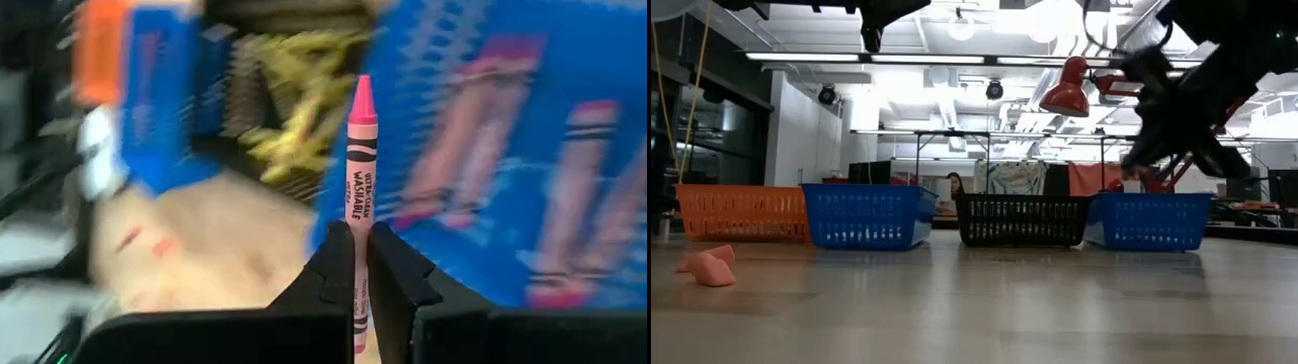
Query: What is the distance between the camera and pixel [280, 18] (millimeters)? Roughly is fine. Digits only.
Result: 231
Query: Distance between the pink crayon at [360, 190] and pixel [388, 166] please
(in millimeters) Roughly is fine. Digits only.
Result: 72
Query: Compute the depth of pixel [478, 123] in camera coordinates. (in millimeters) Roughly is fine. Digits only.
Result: 159
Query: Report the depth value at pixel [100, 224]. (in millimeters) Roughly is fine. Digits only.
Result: 627
